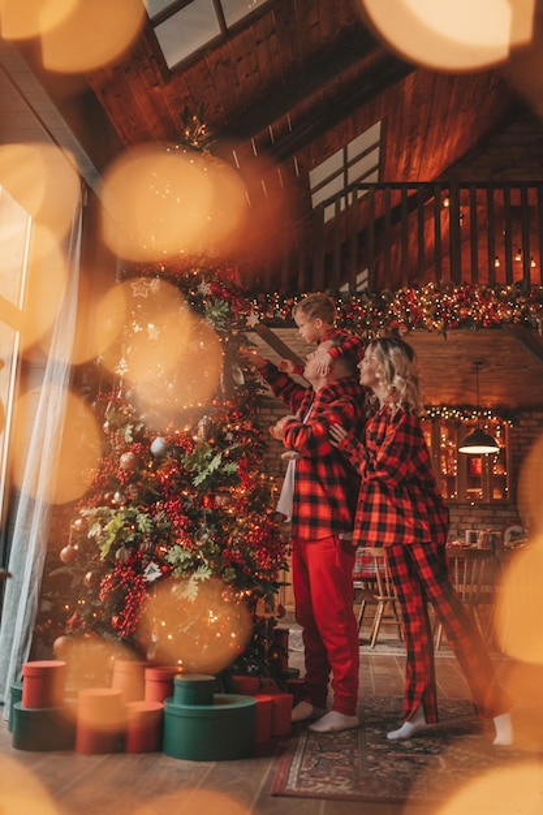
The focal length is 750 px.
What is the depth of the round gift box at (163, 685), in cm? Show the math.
Opposite edges: (162, 666), (162, 703)
Real span: about 14.2 cm
Apparent span = 703 - 666 = 37 px
Depth = focal length * real span / apparent span = 750 * 14.2 / 37 = 287.8 cm
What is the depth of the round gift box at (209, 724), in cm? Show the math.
Opposite edges: (163, 728), (255, 728)
Real span: about 31.0 cm
Apparent span = 255 - 163 = 92 px
Depth = focal length * real span / apparent span = 750 * 31.0 / 92 = 252.7 cm
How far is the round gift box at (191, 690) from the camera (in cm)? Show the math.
Opposite edges: (173, 689), (215, 689)
Real span: about 14.6 cm
Apparent span = 215 - 173 = 42 px
Depth = focal length * real span / apparent span = 750 * 14.6 / 42 = 260.7 cm
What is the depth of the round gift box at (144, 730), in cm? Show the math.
Opposite edges: (143, 701), (143, 753)
Real span: about 18.3 cm
Apparent span = 753 - 701 = 52 px
Depth = focal length * real span / apparent span = 750 * 18.3 / 52 = 263.9 cm
